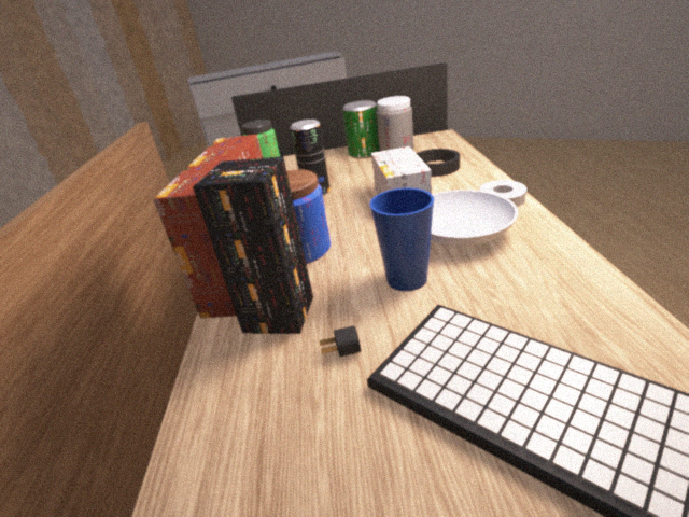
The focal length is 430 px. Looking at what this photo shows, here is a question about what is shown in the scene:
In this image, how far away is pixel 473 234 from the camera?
0.61m

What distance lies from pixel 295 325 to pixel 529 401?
0.24 meters

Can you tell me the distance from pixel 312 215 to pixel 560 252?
0.32 meters

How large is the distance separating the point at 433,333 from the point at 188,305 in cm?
79.5

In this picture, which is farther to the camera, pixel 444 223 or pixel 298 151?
pixel 298 151

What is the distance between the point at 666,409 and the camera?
0.33 metres

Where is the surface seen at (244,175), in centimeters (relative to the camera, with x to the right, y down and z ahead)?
(-9.5, -7.9, 41.0)

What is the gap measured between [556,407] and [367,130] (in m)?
0.71

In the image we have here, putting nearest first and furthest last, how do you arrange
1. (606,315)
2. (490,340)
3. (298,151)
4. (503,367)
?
(503,367) < (490,340) < (606,315) < (298,151)

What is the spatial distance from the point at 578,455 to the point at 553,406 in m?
0.04

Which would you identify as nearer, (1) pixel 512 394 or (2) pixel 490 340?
(1) pixel 512 394

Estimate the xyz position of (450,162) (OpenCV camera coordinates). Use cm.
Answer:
(19.8, -18.0, 80.6)

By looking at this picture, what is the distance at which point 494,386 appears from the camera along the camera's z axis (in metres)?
0.37

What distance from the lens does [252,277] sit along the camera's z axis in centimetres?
45.0

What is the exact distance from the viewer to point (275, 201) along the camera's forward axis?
0.42 m

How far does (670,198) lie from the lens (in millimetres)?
2110

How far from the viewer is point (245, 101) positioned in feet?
3.46

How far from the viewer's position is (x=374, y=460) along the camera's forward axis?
1.125 ft

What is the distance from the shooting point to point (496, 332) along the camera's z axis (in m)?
0.42

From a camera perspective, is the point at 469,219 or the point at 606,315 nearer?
the point at 606,315

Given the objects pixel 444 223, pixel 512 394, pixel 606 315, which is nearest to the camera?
pixel 512 394

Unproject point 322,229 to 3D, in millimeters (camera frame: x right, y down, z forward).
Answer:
(-31, -40, 600)

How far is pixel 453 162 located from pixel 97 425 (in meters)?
0.73
